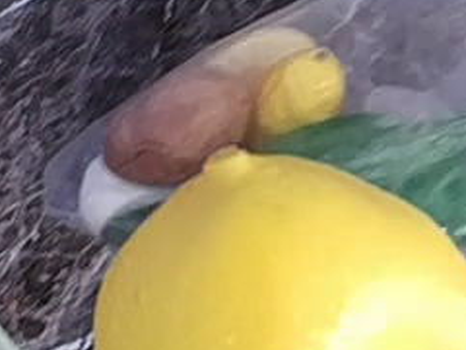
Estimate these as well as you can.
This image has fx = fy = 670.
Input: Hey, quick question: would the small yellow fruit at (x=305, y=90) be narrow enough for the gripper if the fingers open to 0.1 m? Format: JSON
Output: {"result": true}
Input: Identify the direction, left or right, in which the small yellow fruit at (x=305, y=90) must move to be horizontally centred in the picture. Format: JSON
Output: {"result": "left"}
